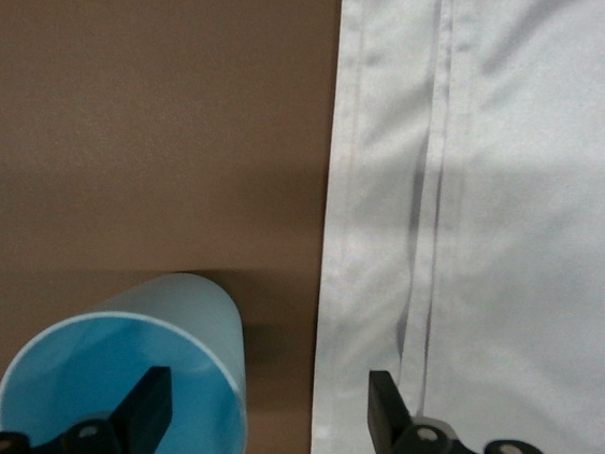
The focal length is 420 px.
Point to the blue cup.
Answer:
[126,389]

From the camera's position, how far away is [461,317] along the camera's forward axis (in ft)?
0.682

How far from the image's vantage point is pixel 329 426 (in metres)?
0.215

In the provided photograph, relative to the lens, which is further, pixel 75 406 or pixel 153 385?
pixel 75 406

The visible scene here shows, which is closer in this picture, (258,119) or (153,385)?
(153,385)

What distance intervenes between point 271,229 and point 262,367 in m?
0.071

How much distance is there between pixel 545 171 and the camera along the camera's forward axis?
0.653 feet

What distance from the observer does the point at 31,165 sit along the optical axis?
0.190 meters

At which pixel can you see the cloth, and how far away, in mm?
(506, 189), 200 mm

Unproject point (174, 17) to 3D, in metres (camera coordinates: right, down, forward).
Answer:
(-0.056, -0.092, 0.184)

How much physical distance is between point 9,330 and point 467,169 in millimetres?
236

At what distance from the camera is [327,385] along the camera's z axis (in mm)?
211

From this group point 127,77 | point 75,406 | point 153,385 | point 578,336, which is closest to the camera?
point 153,385

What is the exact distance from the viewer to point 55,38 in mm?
182

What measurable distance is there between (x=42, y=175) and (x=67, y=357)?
0.284 ft

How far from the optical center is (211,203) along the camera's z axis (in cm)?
19.6

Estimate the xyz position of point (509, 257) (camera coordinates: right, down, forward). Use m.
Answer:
(0.102, 0.015, 0.205)

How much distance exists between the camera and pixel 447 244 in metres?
0.202

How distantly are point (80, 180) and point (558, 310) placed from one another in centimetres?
24.2
